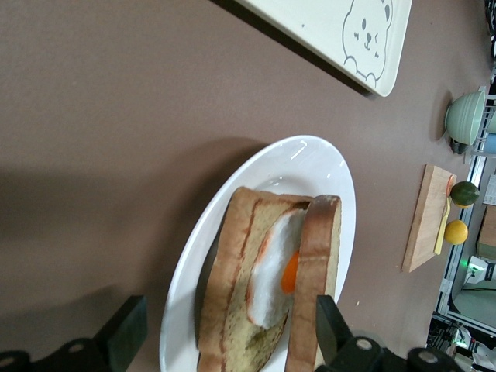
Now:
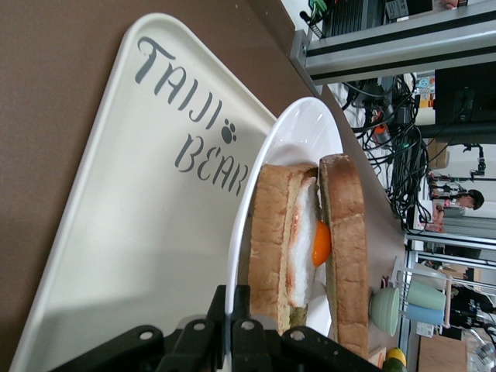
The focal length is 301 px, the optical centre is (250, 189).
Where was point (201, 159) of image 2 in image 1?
out of view
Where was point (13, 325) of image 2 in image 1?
out of view
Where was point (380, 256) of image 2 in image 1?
[463, 63]
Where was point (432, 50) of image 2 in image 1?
out of view
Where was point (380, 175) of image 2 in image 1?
out of view
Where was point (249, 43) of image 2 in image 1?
out of view
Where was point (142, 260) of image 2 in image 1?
out of view
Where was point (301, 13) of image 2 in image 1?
out of view
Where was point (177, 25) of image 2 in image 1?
out of view
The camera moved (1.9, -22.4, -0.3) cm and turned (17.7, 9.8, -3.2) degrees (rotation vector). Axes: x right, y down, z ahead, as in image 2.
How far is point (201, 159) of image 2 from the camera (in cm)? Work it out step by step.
Same point in image 1: out of view, so can't triangulate
Depth by eye ≈ 21.6 cm
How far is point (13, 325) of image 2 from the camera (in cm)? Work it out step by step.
Same point in image 1: out of view, so can't triangulate
Depth by eye ≈ 13.0 cm
